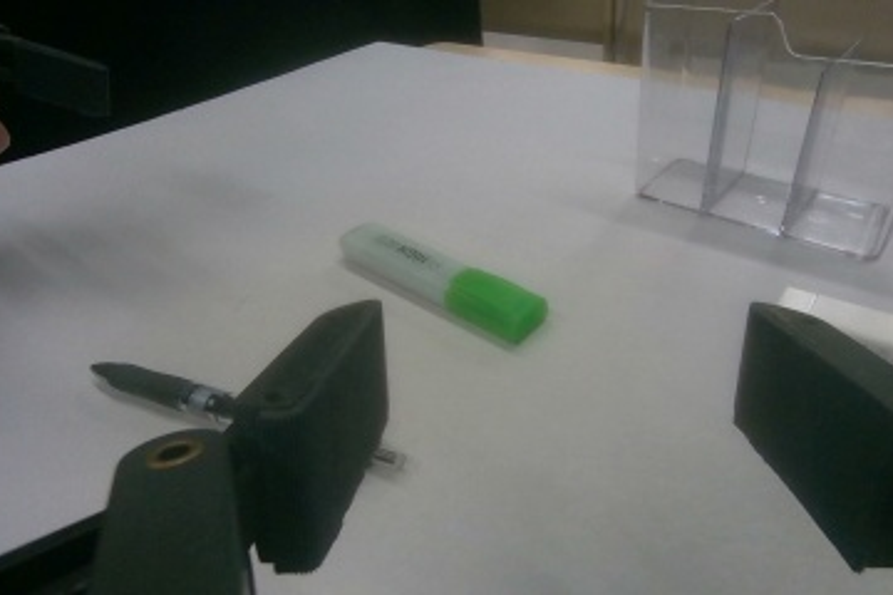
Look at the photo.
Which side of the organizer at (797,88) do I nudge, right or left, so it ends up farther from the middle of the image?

left

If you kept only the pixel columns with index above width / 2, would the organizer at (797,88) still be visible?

yes

